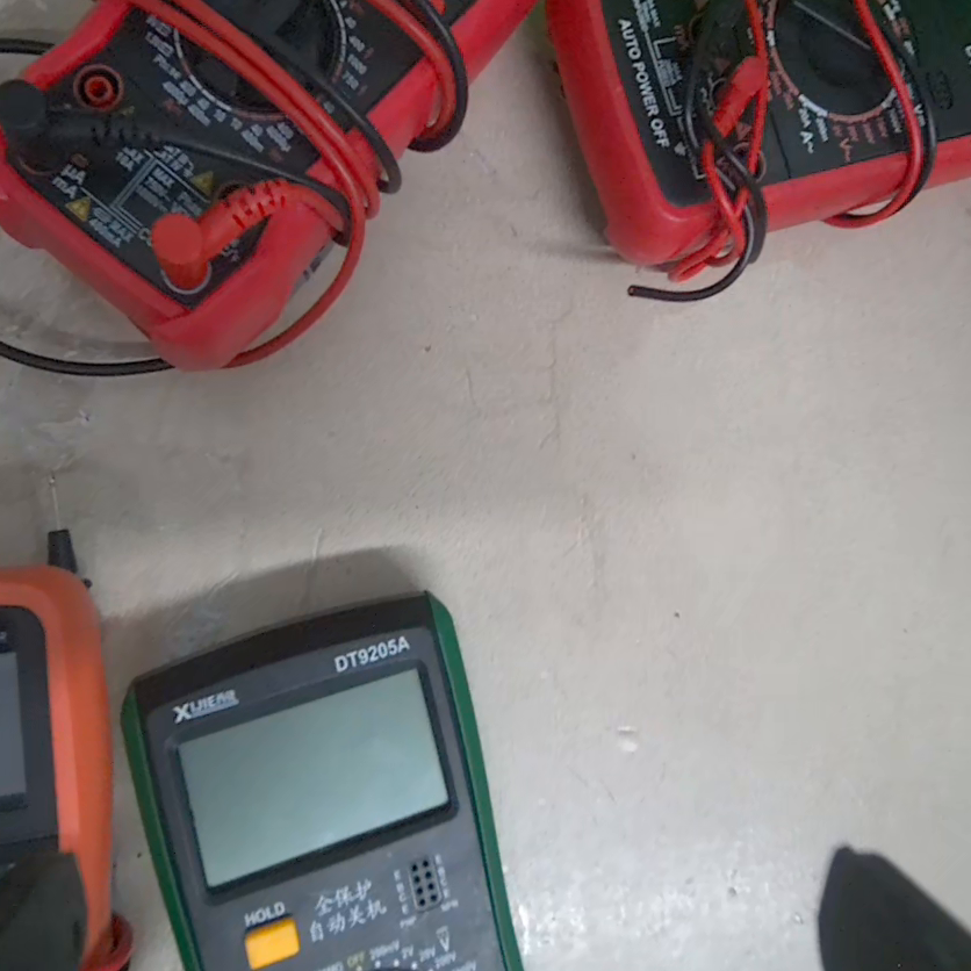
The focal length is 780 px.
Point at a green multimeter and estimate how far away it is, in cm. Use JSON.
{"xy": [301, 745], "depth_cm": 19.4}
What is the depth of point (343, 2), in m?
0.189
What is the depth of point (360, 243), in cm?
19.4
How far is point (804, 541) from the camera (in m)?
0.252
